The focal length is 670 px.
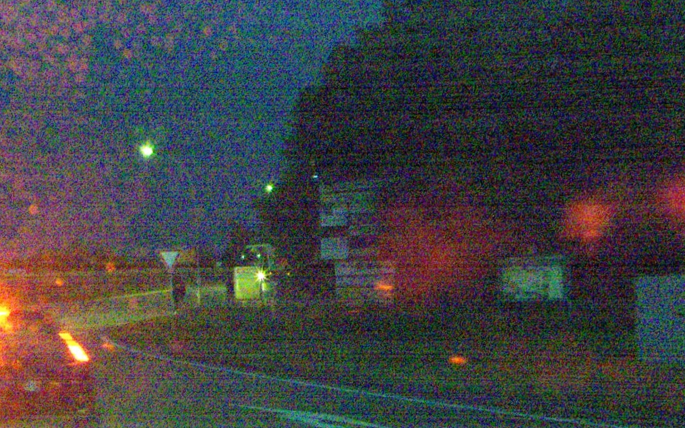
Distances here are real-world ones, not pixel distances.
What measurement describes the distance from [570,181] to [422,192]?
4.80 metres

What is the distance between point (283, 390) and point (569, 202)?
47.9 ft

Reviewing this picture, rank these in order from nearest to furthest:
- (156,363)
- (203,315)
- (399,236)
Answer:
1. (156,363)
2. (399,236)
3. (203,315)

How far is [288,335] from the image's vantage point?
1988cm

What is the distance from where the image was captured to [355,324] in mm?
21324

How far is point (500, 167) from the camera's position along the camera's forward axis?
22.8 meters

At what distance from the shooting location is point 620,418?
8.44 meters

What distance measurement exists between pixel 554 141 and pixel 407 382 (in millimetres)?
15125

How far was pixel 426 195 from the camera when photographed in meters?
23.8

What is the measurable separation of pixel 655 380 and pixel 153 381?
8.02 meters

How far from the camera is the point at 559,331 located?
69.8 feet

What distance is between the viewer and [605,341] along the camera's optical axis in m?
18.1

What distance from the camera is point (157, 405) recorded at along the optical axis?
8617 millimetres

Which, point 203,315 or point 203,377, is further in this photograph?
point 203,315

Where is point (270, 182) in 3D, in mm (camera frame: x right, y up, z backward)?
(-3213, 1342, -29444)

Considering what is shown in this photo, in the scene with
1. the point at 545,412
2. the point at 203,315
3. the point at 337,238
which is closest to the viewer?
the point at 545,412

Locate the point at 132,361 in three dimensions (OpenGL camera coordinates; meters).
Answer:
(-4.59, -3.09, -13.94)

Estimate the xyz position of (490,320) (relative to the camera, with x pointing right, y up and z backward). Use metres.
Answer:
(4.35, -3.12, -20.96)

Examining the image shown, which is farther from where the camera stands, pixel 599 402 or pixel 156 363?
pixel 156 363

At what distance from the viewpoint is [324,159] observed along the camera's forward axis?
96.9 feet

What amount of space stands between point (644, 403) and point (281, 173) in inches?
827

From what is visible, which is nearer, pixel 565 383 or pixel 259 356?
pixel 565 383

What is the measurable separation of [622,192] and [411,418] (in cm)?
1384
